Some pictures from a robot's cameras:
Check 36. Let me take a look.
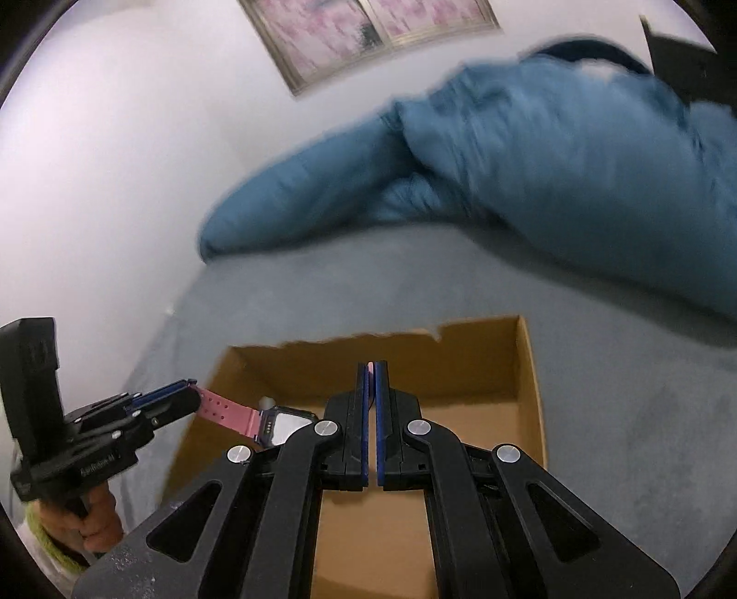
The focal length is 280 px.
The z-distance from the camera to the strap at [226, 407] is 171 mm.
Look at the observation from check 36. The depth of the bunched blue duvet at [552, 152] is 213 mm.
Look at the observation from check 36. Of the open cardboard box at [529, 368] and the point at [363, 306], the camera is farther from the point at [363, 306].
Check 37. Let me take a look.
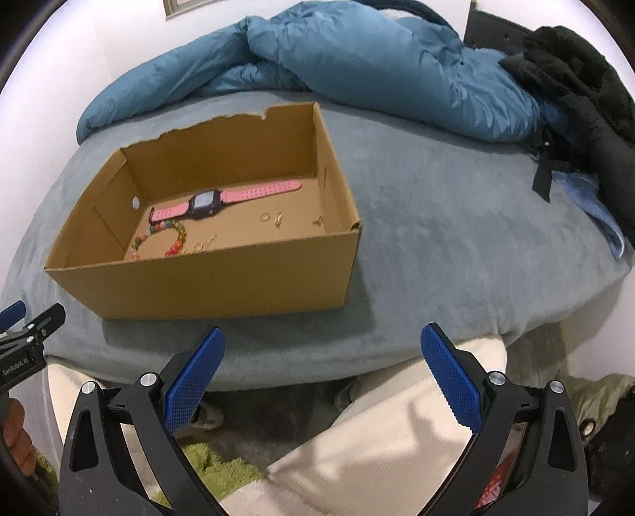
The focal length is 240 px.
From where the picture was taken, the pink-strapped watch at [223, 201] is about 298 mm away.
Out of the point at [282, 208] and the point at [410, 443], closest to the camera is the point at [410, 443].
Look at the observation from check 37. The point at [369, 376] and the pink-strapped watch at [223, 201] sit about 299 mm from each other.
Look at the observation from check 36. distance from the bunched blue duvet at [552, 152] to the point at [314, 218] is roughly 506 mm
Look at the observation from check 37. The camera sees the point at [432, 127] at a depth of 435 mm.
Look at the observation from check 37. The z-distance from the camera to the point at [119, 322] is 207 mm.
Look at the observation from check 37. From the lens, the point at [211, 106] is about 532 mm away.
